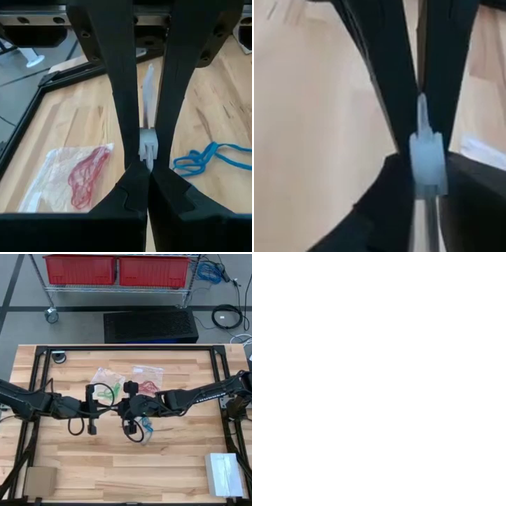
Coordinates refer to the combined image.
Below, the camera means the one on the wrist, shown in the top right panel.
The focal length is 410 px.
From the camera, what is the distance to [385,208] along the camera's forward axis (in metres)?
0.07

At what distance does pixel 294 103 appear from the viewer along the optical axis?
345mm

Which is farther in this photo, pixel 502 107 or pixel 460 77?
pixel 502 107

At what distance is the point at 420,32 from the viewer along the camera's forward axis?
11.6 cm

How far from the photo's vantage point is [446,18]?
0.348ft

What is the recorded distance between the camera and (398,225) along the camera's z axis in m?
0.06

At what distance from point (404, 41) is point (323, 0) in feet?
0.16

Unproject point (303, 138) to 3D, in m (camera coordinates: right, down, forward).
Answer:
(-0.062, 0.009, 0.333)

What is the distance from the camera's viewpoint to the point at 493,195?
6.8 centimetres

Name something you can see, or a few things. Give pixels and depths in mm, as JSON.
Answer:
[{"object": "white zip strip", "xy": [427, 160], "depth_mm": 102}]

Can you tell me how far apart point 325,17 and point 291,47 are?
5.6cm

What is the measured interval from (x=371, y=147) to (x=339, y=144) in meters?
0.03

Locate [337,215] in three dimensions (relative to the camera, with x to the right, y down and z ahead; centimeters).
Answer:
(-3.2, 6.6, 31.0)

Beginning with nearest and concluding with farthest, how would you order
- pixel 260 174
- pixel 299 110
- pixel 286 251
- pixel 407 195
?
1. pixel 407 195
2. pixel 286 251
3. pixel 260 174
4. pixel 299 110

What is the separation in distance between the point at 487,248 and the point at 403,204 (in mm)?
16

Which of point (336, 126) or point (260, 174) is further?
point (336, 126)

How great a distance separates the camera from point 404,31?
0.10m

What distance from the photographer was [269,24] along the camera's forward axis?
1.243ft
